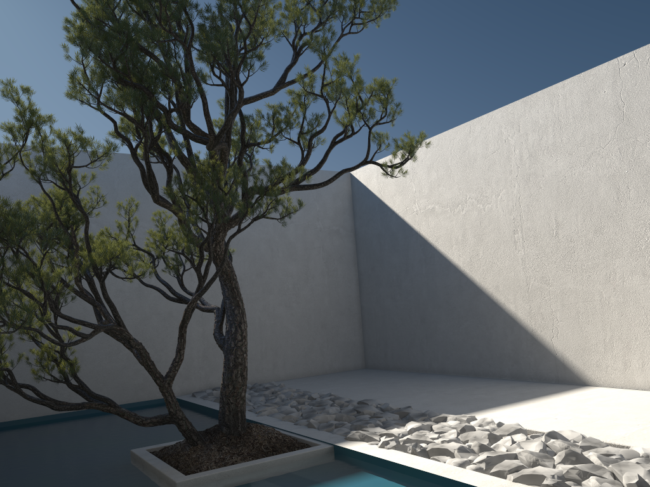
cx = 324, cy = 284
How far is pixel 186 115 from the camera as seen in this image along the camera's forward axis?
3188 millimetres

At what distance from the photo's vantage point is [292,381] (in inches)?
272

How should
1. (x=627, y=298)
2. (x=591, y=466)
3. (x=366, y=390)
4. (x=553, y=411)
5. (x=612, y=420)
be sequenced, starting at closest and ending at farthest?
(x=591, y=466) < (x=612, y=420) < (x=553, y=411) < (x=627, y=298) < (x=366, y=390)

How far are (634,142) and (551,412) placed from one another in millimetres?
2328

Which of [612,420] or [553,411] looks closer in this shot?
[612,420]

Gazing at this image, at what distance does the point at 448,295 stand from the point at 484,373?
3.15ft

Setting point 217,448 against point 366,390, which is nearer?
point 217,448

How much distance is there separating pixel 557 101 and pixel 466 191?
1.32m

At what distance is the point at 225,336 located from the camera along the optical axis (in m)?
3.63

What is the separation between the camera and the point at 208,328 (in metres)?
6.62

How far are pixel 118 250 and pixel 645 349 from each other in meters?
4.11

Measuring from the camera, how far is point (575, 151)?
501cm

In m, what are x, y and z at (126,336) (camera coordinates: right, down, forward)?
(-1.07, 0.28, 3.03)

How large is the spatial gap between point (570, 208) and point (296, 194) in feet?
11.6

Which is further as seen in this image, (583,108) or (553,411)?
(583,108)

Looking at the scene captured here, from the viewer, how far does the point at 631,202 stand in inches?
181

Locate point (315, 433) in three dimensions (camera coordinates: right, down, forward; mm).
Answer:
(-64, 1034, 3887)

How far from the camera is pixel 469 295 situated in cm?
612

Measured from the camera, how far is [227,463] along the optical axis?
129 inches

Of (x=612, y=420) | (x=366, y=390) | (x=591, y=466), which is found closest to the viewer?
(x=591, y=466)

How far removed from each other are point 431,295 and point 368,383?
1.32 meters

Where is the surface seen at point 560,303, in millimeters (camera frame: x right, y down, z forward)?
(2179, 178, 5187)

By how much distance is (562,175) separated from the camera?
513cm
